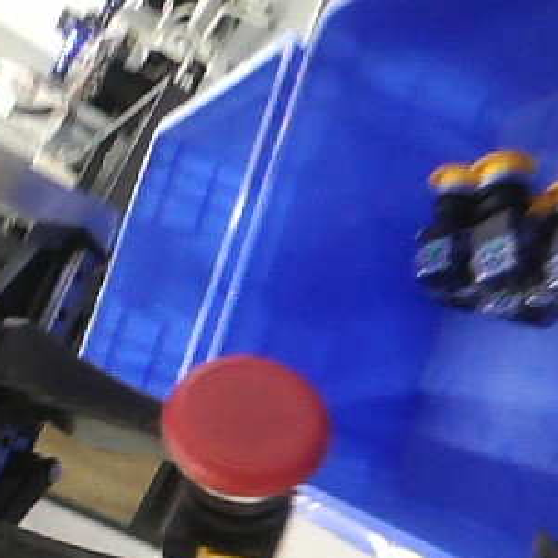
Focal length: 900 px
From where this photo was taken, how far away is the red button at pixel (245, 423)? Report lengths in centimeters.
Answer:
20.4cm.
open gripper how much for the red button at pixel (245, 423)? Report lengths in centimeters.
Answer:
3.8cm.
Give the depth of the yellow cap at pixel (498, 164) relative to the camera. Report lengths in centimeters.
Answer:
54.0cm.
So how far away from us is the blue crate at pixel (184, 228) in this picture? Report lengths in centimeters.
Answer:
105.3cm.
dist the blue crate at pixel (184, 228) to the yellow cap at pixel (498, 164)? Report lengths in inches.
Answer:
22.2in.
